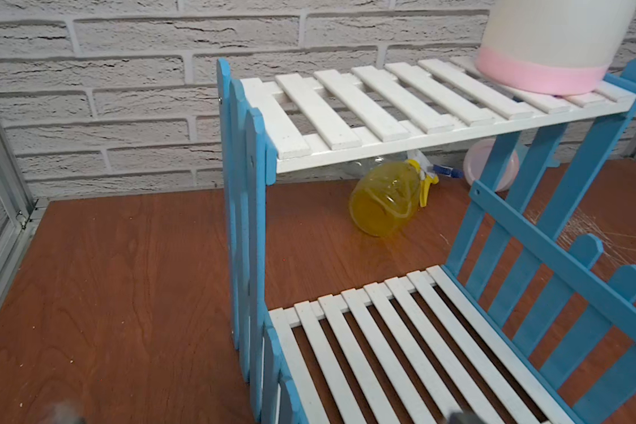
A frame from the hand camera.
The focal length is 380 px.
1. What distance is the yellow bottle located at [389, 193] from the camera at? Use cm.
~54.2 cm
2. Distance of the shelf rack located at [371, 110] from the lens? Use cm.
~23.8 cm
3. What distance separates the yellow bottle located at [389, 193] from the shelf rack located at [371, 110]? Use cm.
~32.4 cm
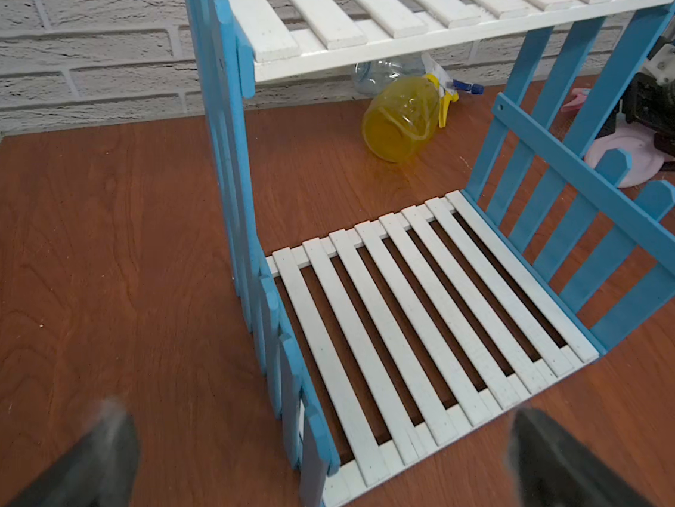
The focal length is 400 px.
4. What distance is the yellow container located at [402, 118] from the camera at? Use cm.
~52.0 cm
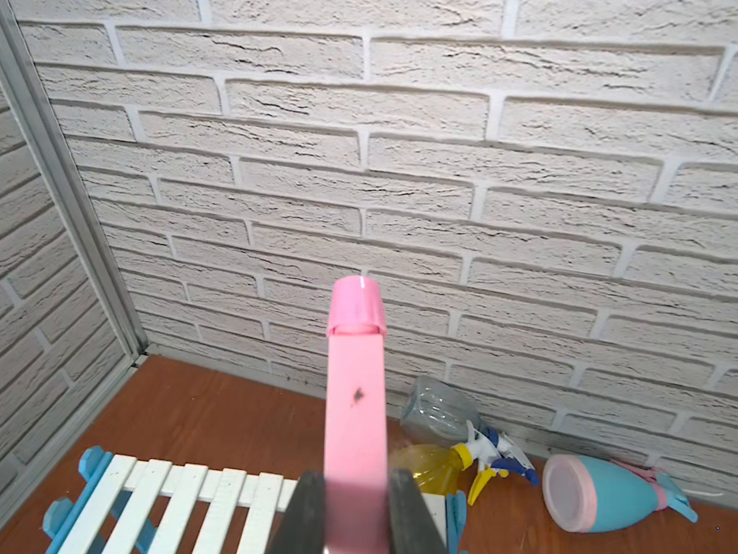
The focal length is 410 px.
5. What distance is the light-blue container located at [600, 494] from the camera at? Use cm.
~51.2 cm
